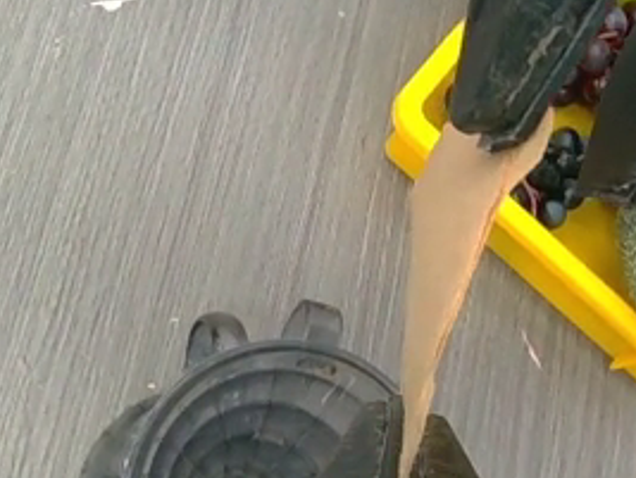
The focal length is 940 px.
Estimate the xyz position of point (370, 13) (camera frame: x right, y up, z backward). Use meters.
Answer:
(0.032, 0.130, -0.552)

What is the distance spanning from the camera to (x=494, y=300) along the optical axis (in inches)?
20.77

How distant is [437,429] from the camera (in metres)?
0.130

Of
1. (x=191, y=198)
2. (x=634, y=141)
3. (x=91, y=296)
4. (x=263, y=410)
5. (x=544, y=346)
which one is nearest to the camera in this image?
(x=634, y=141)

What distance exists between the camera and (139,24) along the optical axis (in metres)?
0.505

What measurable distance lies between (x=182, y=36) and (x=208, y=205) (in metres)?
0.093

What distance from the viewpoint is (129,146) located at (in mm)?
486

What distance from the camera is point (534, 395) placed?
1.705ft

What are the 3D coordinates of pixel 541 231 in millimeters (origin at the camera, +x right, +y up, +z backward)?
(116, 4, -478)

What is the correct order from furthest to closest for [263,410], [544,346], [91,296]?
[544,346], [91,296], [263,410]

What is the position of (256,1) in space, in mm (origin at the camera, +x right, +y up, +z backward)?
(-33, 130, -531)

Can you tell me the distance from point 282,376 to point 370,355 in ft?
0.606

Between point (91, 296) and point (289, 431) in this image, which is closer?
point (289, 431)

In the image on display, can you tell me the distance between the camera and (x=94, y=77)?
1.608 feet

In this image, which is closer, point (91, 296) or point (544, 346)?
point (91, 296)

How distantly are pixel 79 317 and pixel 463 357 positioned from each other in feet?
0.666

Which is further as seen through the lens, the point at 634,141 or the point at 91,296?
the point at 91,296

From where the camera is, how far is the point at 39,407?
43.8 centimetres

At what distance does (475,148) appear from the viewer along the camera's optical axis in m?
0.141

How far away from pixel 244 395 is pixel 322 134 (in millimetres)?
233

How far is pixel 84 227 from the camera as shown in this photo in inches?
18.39

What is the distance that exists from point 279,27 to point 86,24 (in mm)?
102

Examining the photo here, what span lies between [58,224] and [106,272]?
32 millimetres
